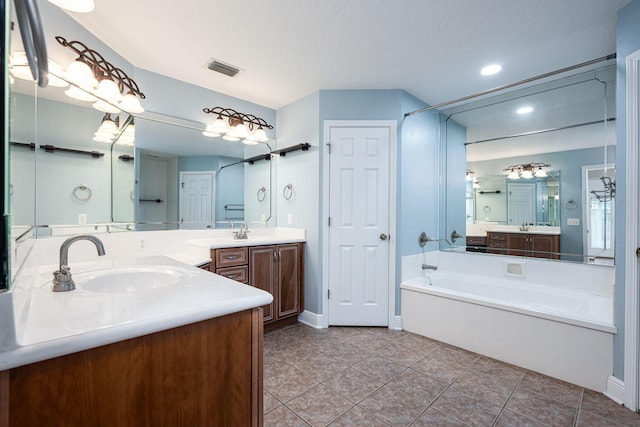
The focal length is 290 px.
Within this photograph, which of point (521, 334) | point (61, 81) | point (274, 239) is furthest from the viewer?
point (274, 239)

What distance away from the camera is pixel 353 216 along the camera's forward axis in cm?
294

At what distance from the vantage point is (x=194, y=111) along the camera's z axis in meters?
2.78

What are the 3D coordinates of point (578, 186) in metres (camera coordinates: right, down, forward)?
(2.24, -0.23, 2.51)

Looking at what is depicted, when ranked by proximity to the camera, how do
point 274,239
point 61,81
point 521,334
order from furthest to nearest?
1. point 274,239
2. point 521,334
3. point 61,81

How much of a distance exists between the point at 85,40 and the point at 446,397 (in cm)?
330

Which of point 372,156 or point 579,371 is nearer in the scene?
point 579,371

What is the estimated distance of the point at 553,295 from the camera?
2.53m

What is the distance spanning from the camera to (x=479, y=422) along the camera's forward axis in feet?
5.18

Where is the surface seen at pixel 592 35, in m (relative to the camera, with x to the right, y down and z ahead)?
(1.92, -1.25, 2.04)

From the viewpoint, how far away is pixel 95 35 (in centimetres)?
201

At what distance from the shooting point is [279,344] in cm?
254

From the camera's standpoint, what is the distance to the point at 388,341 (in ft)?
8.50

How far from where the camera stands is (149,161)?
7.86 feet

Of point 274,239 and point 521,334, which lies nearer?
point 521,334

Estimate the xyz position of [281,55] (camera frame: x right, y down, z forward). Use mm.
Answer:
(-308, -1262, 2311)

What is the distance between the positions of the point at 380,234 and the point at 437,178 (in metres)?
1.04

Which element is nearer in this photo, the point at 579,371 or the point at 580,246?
the point at 579,371

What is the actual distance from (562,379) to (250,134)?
10.9 feet

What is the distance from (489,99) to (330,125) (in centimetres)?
168

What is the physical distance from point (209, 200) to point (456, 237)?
2716 millimetres

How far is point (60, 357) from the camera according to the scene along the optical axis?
2.08 ft

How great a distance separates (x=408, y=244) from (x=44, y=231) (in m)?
2.86
